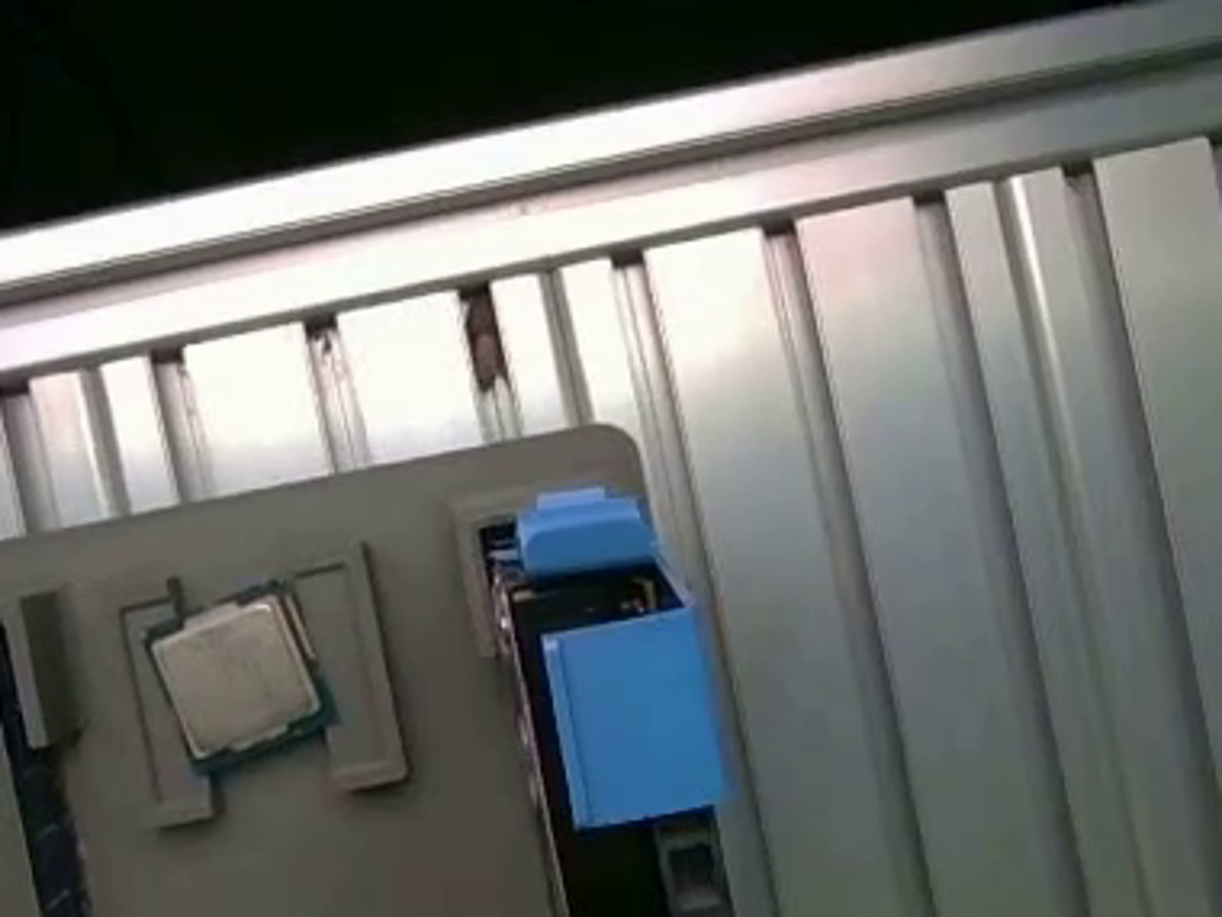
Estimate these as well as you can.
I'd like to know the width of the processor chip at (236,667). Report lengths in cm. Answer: roughly 3.5 cm
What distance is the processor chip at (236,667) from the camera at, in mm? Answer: Roughly 301 mm.
